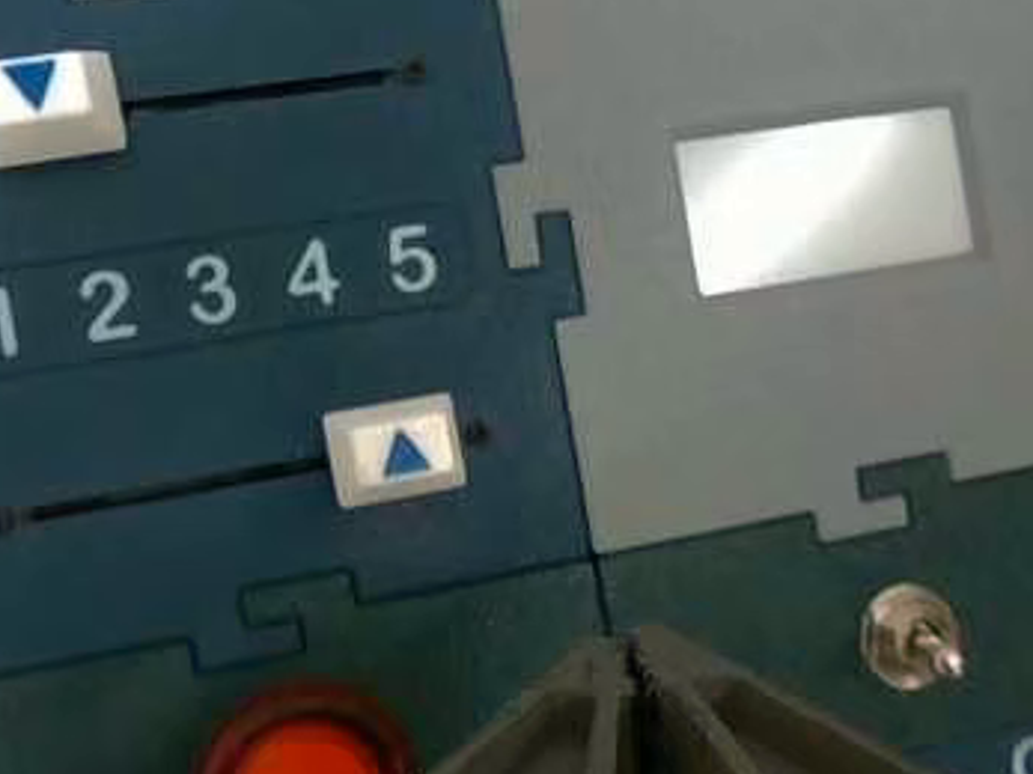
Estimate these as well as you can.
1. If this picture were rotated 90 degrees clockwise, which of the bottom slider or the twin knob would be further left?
The bottom slider.
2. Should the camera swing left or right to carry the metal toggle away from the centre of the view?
Left.
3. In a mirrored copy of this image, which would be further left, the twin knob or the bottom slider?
The bottom slider.
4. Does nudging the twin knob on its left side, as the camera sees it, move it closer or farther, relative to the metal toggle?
Closer.
